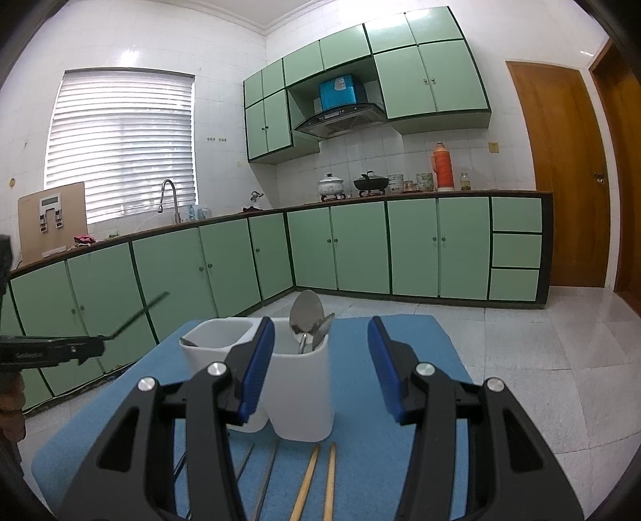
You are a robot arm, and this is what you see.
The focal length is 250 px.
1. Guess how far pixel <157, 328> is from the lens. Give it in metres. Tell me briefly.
1.23 m, roughly.
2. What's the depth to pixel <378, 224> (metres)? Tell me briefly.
1.72 m or so.
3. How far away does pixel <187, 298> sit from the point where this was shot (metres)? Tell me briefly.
It's roughly 1.41 m from the lens.
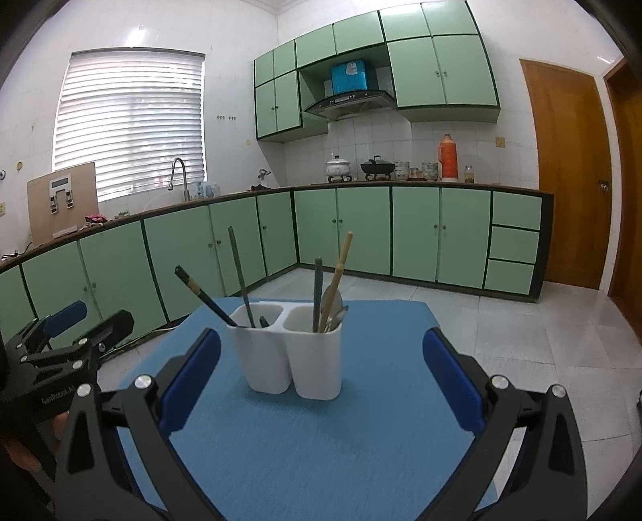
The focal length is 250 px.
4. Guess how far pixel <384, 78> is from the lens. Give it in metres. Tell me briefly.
1.82 m, roughly.
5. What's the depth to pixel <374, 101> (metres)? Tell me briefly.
1.69 m or so.
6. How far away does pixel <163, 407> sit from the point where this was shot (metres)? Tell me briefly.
It's roughly 0.06 m from the lens.
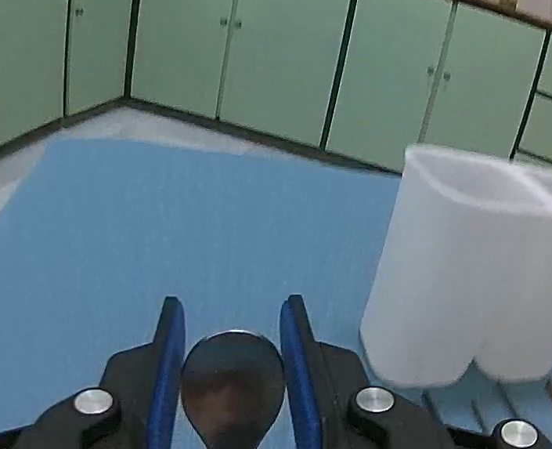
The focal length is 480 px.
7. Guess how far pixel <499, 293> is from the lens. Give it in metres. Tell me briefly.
0.24 m, roughly.
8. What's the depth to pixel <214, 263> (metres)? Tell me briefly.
0.34 m or so.
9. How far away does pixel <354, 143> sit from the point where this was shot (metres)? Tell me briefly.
It's roughly 1.85 m from the lens.
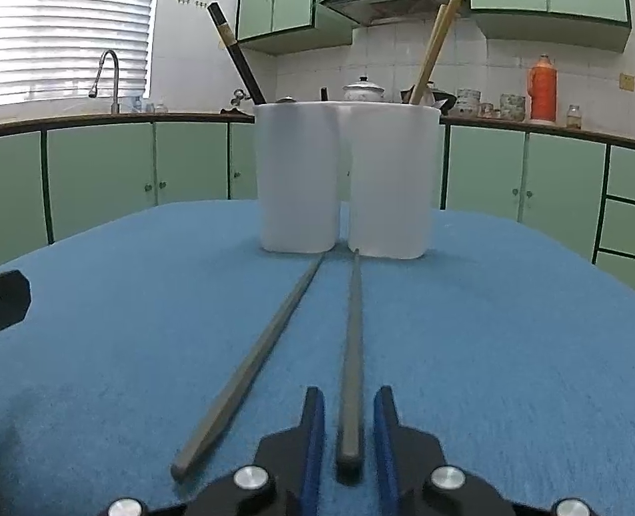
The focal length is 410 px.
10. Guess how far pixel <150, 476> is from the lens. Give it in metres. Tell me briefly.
0.10 m, roughly.
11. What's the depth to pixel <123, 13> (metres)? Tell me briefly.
1.78 m or so.
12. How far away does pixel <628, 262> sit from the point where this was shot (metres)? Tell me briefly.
It's roughly 1.37 m from the lens.
